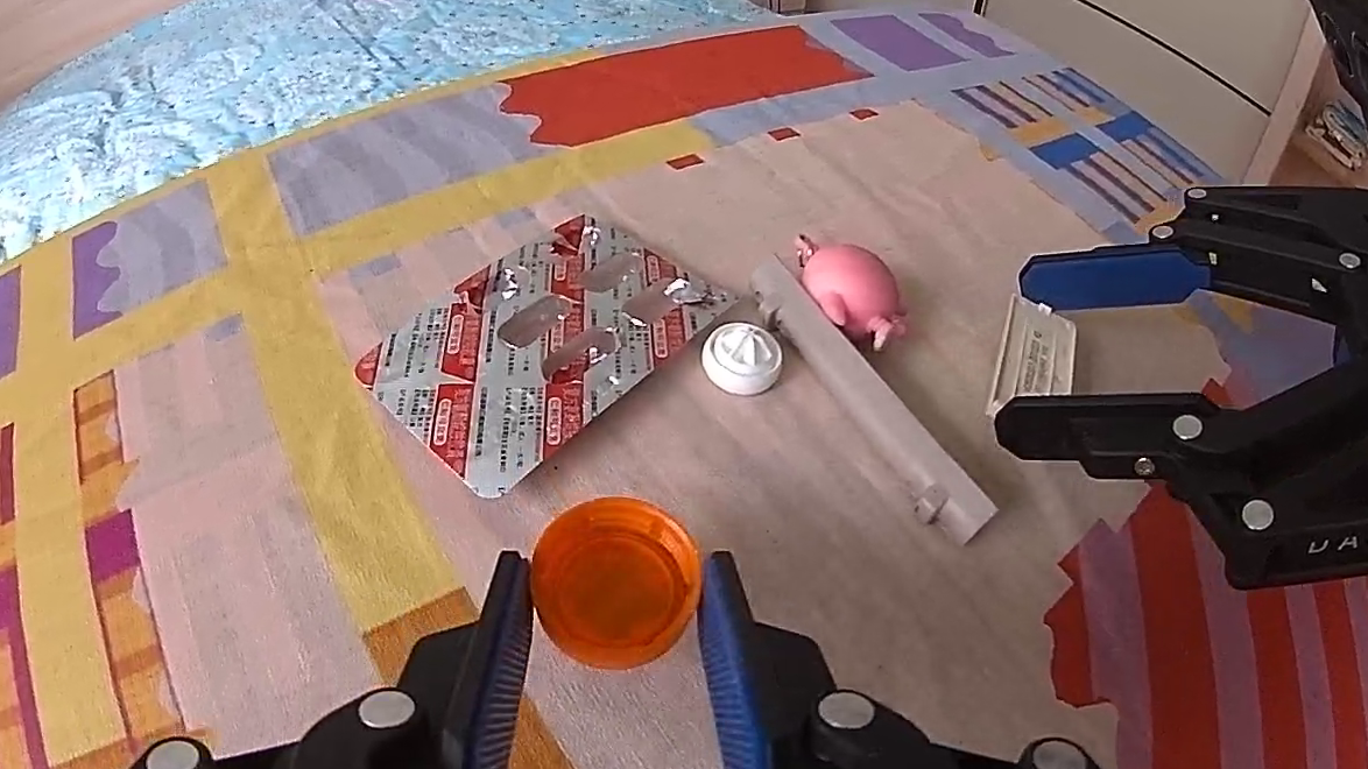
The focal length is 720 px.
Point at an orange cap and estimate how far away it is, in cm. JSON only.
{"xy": [616, 583], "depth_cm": 12.1}
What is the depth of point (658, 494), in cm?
16.6
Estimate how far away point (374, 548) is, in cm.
15.3
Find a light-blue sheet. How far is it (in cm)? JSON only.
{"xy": [221, 68], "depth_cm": 99.7}
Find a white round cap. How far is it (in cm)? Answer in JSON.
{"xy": [745, 359], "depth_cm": 18.4}
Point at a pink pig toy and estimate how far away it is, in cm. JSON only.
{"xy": [851, 289], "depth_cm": 18.4}
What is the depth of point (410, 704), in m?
0.077
